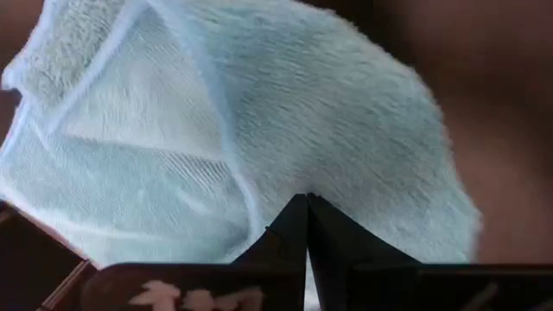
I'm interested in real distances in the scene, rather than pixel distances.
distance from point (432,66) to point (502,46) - 2.0 cm.
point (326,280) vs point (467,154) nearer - Point (326,280).
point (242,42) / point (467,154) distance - 9.4 cm.
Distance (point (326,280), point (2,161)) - 18.9 cm.
